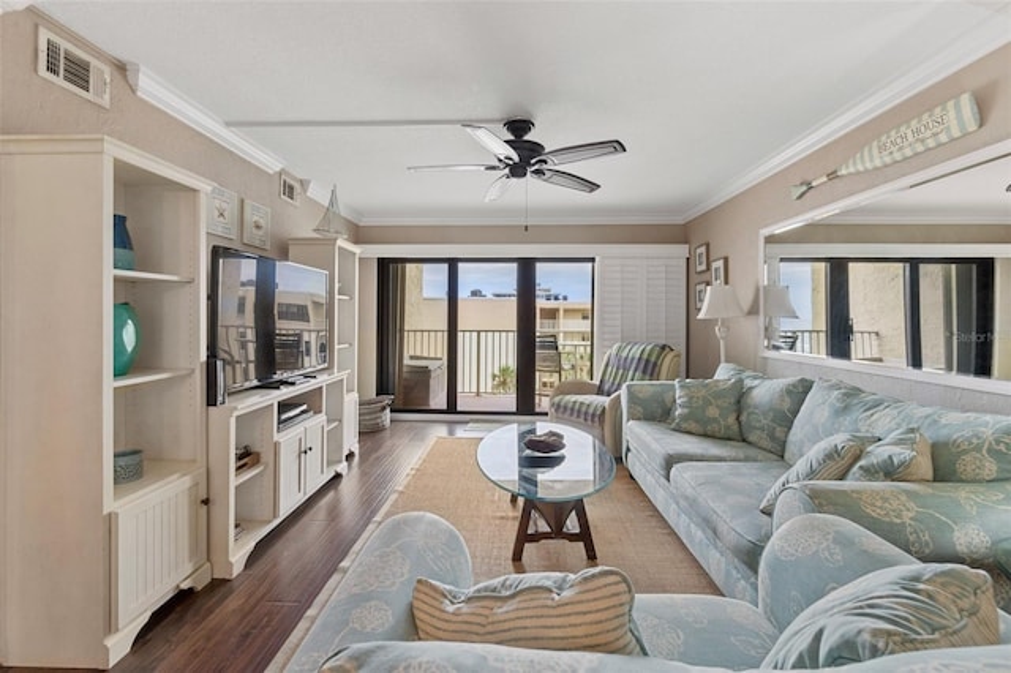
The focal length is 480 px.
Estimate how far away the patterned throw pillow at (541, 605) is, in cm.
70.2
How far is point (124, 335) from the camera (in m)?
1.949
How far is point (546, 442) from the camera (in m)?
2.750
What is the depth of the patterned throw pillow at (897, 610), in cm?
66.5
